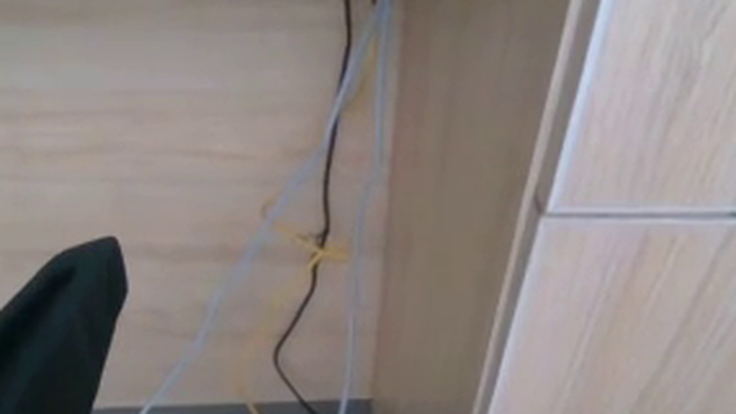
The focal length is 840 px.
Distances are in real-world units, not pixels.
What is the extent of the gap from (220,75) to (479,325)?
45.5 cm

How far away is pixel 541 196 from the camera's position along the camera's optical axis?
0.403 meters

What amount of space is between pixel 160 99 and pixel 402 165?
10.06 inches

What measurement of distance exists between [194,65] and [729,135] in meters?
0.585

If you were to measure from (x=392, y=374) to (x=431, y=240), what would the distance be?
0.982ft

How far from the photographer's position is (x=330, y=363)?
3.776 feet

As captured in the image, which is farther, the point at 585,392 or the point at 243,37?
the point at 243,37

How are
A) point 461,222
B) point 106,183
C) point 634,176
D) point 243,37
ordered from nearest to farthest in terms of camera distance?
1. point 634,176
2. point 461,222
3. point 243,37
4. point 106,183

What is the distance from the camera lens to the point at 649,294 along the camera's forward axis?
1.474 ft

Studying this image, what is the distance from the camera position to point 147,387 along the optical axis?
1.182 meters

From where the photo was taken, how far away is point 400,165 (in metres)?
0.853

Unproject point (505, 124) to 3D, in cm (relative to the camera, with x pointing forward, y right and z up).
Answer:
(44.4, 7.2, 4.1)

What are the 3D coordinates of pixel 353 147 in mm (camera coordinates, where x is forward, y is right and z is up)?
(911, -15, 59)

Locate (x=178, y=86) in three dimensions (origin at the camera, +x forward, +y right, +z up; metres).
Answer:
(0.862, -0.189, 0.117)

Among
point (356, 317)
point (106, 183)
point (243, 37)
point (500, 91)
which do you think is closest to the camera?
point (500, 91)

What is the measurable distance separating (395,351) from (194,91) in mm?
339

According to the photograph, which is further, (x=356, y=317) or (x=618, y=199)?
(x=356, y=317)

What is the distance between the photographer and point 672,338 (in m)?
0.476

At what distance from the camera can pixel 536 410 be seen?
0.510 metres

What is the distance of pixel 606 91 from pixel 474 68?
0.159 meters

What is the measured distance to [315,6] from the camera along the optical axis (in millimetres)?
811

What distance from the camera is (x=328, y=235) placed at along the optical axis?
0.998m

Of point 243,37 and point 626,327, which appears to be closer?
point 626,327
